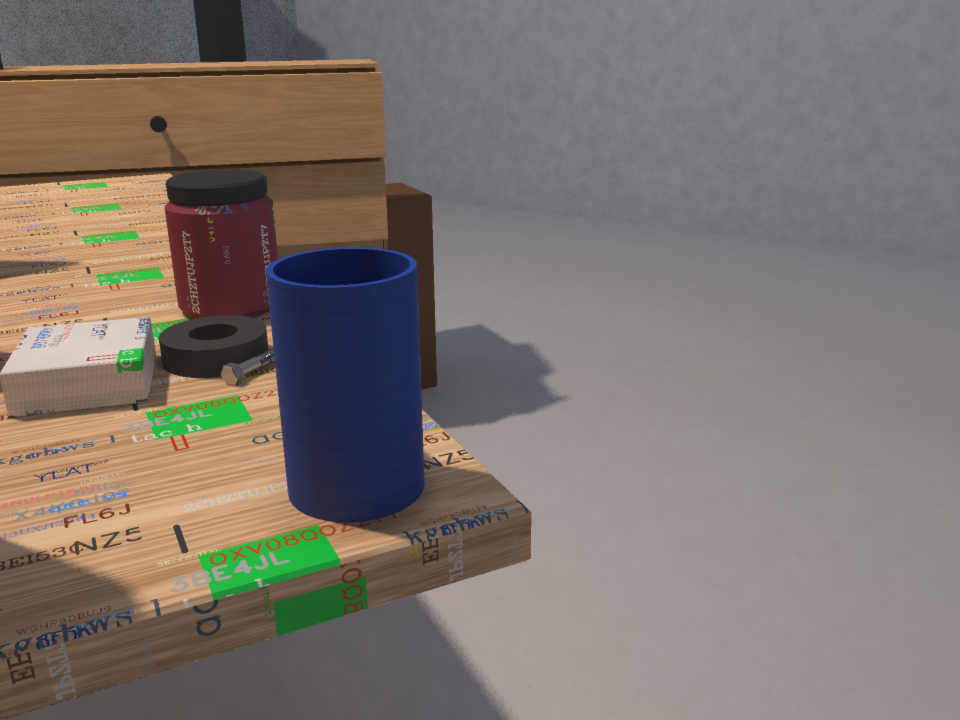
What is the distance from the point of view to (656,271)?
328.8 centimetres

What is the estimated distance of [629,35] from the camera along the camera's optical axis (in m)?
3.763

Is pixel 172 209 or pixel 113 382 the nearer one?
pixel 113 382

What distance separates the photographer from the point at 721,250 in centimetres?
356.5

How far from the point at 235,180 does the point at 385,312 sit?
1.072 ft

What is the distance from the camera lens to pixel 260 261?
666 millimetres

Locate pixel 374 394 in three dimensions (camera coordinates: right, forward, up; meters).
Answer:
(-0.046, 0.387, -0.015)

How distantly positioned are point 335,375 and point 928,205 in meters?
3.530

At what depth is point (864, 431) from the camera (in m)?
2.036

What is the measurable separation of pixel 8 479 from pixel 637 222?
375.3cm

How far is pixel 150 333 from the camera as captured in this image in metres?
0.586

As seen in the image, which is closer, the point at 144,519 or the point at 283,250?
the point at 144,519

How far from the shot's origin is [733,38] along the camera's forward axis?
355.0 cm

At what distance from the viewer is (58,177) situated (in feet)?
5.094

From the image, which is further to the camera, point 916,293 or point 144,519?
point 916,293

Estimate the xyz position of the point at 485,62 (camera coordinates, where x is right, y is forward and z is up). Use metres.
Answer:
(0.026, 4.153, 1.391)

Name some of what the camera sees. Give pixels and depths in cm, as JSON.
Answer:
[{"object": "jar", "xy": [221, 241], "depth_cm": 64.5}]

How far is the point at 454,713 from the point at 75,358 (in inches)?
34.77
